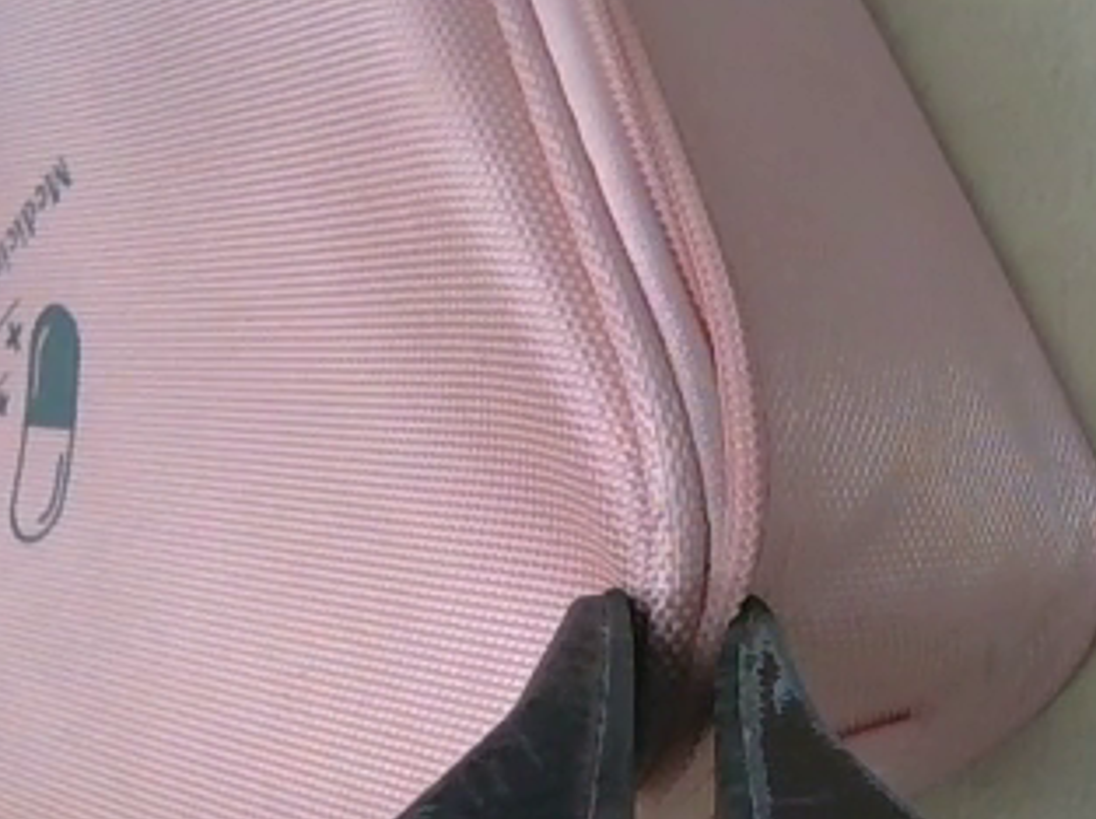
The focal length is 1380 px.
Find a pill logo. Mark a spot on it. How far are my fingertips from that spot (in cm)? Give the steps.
Where the fingertips would meet: pixel (680, 642), depth ≈ 14.9 cm
Pill logo: pixel (54, 341), depth ≈ 21.2 cm
Ahead = object depth - fingertip depth = 21.2 - 14.9 = 6.3 cm
Right of the fingertips ≈ -9.8 cm
Down from the fingertips ≈ -3.9 cm
Distance = √(ahead² + right² + down²) = √(6.3² + (-9.8)² + (-3.9)²) = 12.3 cm
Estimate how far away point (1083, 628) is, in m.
0.201
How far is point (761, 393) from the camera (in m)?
0.146
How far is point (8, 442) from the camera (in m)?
0.221
